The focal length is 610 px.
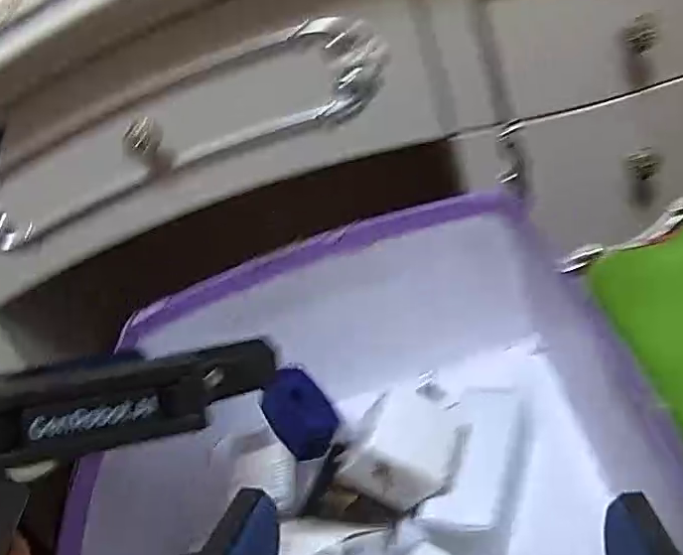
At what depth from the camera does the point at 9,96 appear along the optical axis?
1.337 feet

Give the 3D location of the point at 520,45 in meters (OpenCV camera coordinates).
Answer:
(0.118, -0.164, 0.392)

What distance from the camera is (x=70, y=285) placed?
56.8cm

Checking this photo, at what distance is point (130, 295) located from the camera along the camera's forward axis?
0.568 meters

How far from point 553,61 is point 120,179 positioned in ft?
1.115

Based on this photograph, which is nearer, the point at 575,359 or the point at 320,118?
the point at 575,359

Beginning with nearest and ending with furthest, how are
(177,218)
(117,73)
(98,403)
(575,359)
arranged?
(98,403) → (575,359) → (117,73) → (177,218)

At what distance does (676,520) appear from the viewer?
0.164 meters

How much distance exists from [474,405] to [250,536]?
22.6 centimetres

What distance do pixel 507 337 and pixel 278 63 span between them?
0.811ft

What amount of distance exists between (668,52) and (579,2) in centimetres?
9.0

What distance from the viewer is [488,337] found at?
1.254 ft

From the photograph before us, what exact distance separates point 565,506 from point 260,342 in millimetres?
178

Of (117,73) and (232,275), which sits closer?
(232,275)

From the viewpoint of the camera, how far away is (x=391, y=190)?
19.08 inches

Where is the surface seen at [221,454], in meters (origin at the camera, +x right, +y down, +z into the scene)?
(-0.081, 0.113, 0.386)

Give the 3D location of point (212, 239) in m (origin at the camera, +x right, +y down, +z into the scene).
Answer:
(-0.111, -0.034, 0.521)

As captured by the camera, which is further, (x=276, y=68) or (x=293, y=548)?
(x=276, y=68)

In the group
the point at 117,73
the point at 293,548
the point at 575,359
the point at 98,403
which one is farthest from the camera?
the point at 117,73

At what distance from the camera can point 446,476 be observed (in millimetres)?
271

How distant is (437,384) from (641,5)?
0.308m

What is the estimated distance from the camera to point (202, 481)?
1.191 feet

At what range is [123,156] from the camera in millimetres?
459
